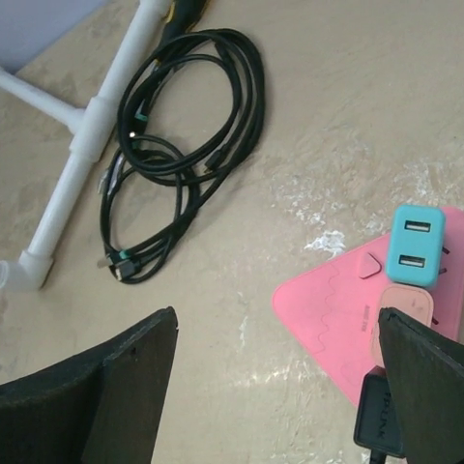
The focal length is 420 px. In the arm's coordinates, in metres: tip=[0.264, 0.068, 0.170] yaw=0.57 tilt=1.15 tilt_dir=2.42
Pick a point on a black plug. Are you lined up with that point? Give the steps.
Black plug: pixel (376, 435)
Spot straight below the gripper: (404, 329)
Gap right in the image ~ 0.005 m, ignoring height (the point only appears left of the landing spot because of the viewpoint)
Gap up in the image ~ -0.053 m
Image right, in the arm's axes = (cos(yaw), sin(yaw)) = (cos(0.57), sin(0.57)) = (0.842, 0.540)
Image up, in the arm's axes = (-sin(yaw), cos(yaw)) = (-0.540, 0.842)
Move = gap right * image right + gap up * image up = 0.005 * (0.842, 0.540) + (-0.053) * (-0.540, 0.842) = (0.033, -0.042) m
New position = tip + move = (0.264, 0.068) + (0.033, -0.042) = (0.297, 0.026) m
Distance to move = sqrt(0.033**2 + (-0.042)**2) = 0.053 m
Lined up (within 0.02 m)? 0.053 >= 0.02, so no
